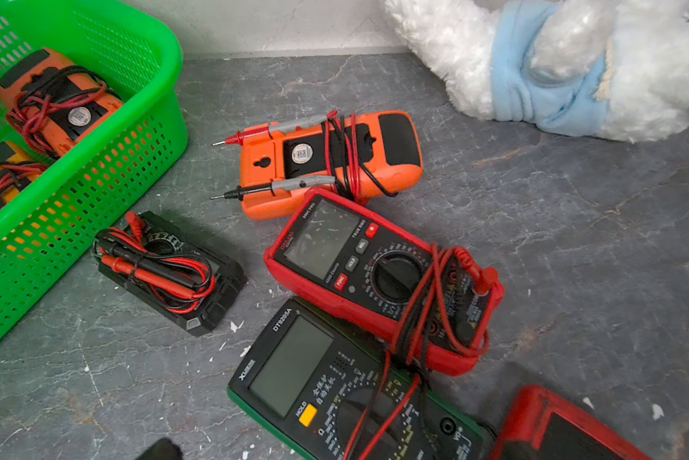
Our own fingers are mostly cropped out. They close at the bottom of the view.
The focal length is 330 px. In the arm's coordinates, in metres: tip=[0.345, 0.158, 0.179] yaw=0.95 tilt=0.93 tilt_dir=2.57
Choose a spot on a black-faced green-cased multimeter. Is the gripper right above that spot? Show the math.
Black-faced green-cased multimeter: pixel (351, 413)
Going straight down, the gripper lands at: (359, 447)
Error right in the image ~ -0.006 m
Error up in the image ~ 0.018 m
Image right, in the arm's axes = (cos(yaw), sin(yaw)) = (cos(0.95), sin(0.95)) = (0.582, 0.813)
Image up, in the arm's axes = (-sin(yaw), cos(yaw)) = (-0.813, 0.582)
Move = error right * image right + error up * image up = -0.006 * (0.582, 0.813) + 0.018 * (-0.813, 0.582) = (-0.018, 0.006) m
New position = tip + move = (0.345, 0.158) + (-0.018, 0.006) = (0.327, 0.164) m
Distance to move = sqrt((-0.018)**2 + 0.006**2) = 0.019 m
Lined up (within 0.02 m)? 0.019 < 0.02, so yes
